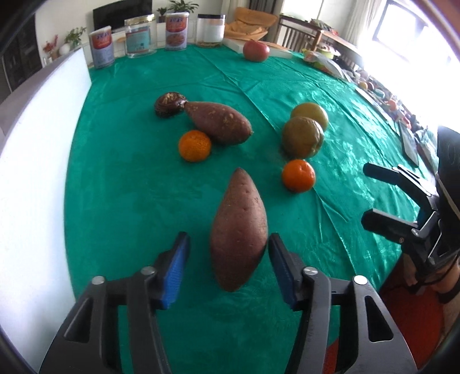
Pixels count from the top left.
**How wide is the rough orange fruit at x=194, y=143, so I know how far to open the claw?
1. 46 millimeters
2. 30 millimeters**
2. 30 millimeters

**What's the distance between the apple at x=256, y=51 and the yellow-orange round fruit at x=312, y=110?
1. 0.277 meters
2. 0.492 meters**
1. 0.277 meters

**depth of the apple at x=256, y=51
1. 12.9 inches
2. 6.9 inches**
1. 12.9 inches

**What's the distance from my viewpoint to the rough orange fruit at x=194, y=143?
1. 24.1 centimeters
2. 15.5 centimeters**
2. 15.5 centimeters

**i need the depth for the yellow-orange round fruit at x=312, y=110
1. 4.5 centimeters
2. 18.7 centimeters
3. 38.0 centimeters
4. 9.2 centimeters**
2. 18.7 centimeters

